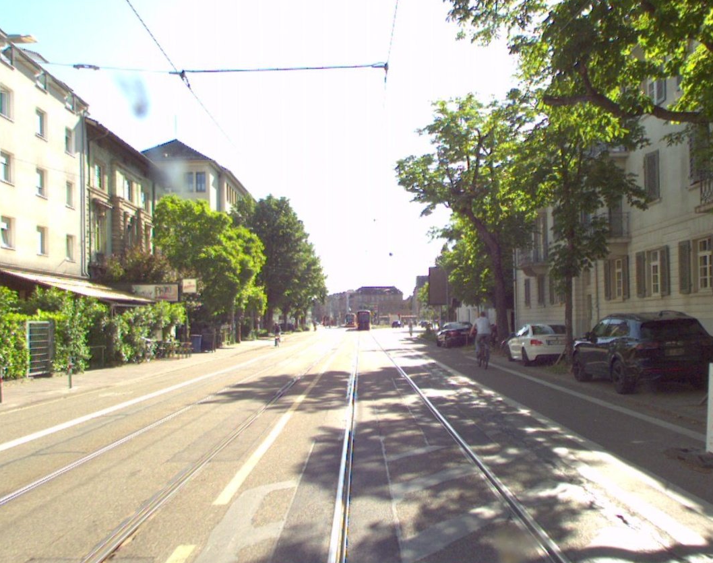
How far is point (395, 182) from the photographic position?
27.5 metres

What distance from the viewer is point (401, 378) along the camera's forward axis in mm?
17035

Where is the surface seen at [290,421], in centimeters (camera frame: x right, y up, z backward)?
(-104, -214, -999)

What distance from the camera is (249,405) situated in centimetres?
1190

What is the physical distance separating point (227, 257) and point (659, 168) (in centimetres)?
2692

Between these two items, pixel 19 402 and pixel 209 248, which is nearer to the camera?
pixel 19 402

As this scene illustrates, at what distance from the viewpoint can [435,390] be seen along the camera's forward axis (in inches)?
558

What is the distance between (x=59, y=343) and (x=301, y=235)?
50145 mm

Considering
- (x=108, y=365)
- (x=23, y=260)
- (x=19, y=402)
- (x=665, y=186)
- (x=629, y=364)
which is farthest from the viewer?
(x=23, y=260)

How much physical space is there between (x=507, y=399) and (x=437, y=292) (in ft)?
135

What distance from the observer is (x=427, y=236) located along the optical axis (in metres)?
45.2

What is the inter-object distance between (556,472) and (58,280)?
2986 cm

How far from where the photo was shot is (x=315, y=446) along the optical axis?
26.0 feet

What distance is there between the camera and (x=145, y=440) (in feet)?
28.0

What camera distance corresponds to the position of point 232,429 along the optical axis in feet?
30.9

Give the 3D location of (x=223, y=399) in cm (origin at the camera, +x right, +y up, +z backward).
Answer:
(-271, -237, -1309)

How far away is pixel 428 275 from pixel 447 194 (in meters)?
28.1

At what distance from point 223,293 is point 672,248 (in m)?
27.4

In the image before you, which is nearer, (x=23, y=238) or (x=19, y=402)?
(x=19, y=402)

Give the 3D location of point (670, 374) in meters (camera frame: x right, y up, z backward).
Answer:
(5.97, -1.77, -12.37)

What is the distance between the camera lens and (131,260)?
37.3 m

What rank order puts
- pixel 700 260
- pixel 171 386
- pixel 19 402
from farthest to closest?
pixel 700 260 > pixel 171 386 > pixel 19 402
